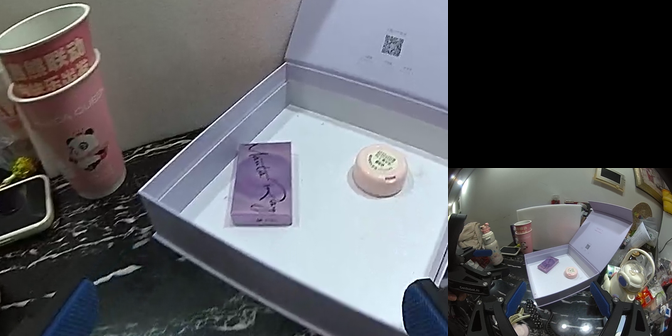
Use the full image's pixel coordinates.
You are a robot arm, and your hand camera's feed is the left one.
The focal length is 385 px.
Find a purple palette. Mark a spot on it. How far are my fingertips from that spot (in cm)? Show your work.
Where the fingertips would meet: pixel (246, 269), depth ≈ 13.1 cm
Purple palette: pixel (264, 185), depth ≈ 33.4 cm
Ahead = object depth − fingertip depth = 33.4 − 13.1 = 20.3 cm
Right of the fingertips ≈ 1.6 cm
Down from the fingertips ≈ -2.1 cm
Distance = √(ahead² + right² + down²) = √(20.3² + 1.6² + (-2.1)²) = 20.5 cm
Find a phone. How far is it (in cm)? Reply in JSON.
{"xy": [4, 213], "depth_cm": 33.8}
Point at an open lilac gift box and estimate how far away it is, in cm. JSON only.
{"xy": [397, 247], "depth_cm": 29.5}
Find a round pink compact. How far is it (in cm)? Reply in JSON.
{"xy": [381, 172], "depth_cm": 32.4}
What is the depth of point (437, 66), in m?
0.325
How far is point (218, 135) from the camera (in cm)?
35.2
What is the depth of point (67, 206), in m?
0.364
